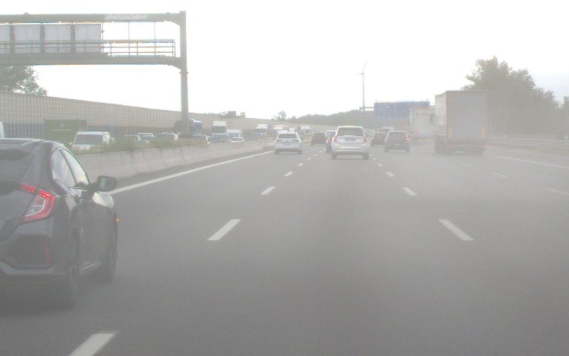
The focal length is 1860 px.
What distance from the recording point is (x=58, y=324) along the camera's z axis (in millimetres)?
14100

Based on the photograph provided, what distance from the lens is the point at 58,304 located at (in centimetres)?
1395

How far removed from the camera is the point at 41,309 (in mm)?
13243

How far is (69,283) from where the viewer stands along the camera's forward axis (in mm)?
13295

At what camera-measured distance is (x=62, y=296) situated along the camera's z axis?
547 inches
